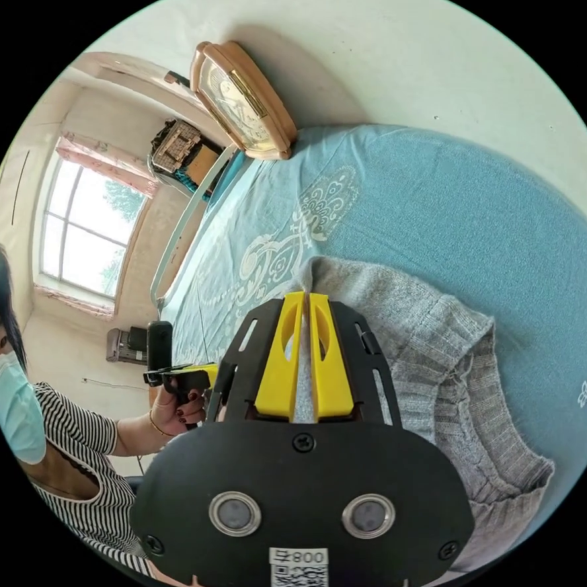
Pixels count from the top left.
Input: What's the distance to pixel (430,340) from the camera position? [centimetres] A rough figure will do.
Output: 10 cm
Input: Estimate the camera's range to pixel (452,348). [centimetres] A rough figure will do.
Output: 9 cm
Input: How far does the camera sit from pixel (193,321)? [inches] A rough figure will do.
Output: 18 in
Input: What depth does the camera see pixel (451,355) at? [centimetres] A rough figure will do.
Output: 9 cm
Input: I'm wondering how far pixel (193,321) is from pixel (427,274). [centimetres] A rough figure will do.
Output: 51 cm
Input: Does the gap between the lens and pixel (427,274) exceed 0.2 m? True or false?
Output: false
